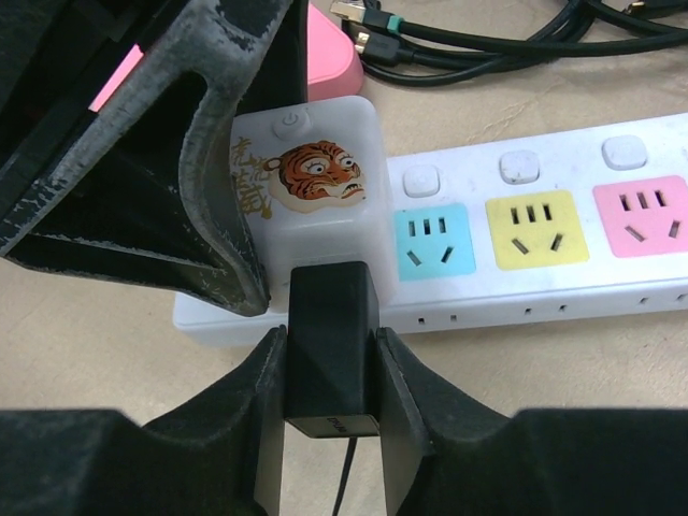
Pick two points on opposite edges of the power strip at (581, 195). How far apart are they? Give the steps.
Real span ≈ 7.8 cm
Edges: (576, 130), (592, 316)
Span in pixels = √((592 - 576)² + (316 - 130)²) = 187 px
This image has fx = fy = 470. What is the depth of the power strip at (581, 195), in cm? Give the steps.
Distance from the camera = focal length · real span / span in pixels = 470 · 7.8 / 187 = 19.6 cm
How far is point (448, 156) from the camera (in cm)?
20.7
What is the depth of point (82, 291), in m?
0.268
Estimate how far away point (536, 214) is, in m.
0.186
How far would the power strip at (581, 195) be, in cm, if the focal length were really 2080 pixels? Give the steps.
Distance from the camera = focal length · real span / span in pixels = 2080 · 7.8 / 187 = 86.8 cm
